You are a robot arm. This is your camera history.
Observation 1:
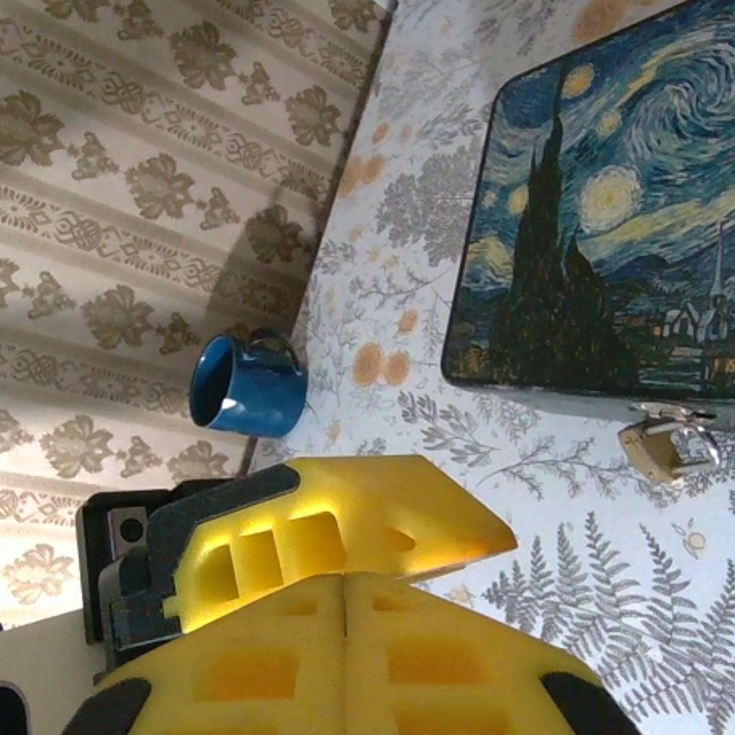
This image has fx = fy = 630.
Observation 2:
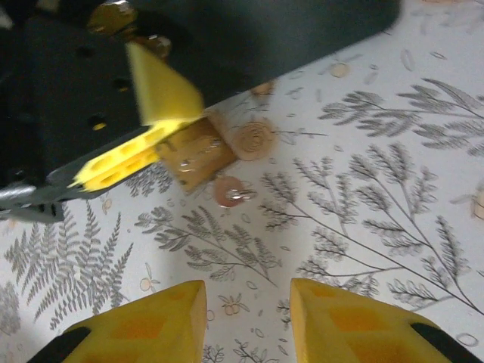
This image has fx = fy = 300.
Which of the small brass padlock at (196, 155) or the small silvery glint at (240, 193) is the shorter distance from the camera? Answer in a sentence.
Depth-wise, of the small brass padlock at (196, 155) and the small silvery glint at (240, 193), the nearer is the small brass padlock.
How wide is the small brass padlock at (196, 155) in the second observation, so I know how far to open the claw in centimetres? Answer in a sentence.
Measured across, the small brass padlock at (196, 155) in the second observation comes to 3 centimetres.
